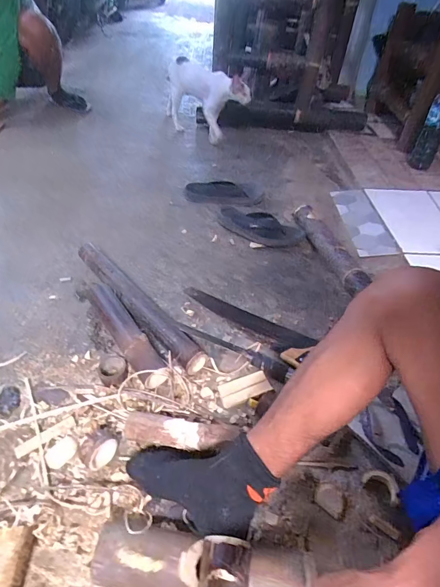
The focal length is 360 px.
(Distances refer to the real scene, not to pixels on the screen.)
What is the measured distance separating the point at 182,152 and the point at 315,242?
83.4 centimetres

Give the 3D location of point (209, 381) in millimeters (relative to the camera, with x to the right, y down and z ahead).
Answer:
(-21, 187, 761)

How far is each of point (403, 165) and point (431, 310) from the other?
1.129 metres

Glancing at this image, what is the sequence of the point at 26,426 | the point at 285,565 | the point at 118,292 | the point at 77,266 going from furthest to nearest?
the point at 77,266 → the point at 118,292 → the point at 26,426 → the point at 285,565

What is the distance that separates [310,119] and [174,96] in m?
0.643

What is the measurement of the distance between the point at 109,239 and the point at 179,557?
836mm

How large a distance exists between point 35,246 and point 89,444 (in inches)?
26.99

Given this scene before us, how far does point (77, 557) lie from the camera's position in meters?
0.538

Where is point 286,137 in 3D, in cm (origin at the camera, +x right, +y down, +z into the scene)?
(30.1, -71.2, 163.1)

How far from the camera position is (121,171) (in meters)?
1.312

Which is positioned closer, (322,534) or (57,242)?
(322,534)

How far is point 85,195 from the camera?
1.213 meters

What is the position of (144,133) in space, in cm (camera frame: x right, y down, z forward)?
(-34.0, -71.7, 160.5)

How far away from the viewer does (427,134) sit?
1.311 metres

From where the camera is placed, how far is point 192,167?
147.6 cm

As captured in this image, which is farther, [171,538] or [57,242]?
[57,242]

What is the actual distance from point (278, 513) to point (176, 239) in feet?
2.506

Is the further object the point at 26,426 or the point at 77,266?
the point at 77,266

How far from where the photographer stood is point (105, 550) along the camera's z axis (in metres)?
0.497

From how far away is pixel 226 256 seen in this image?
1056mm

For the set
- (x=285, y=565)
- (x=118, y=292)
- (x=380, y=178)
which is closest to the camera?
(x=285, y=565)

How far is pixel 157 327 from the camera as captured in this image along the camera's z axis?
0.807 m

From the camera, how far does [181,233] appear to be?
43.87 inches
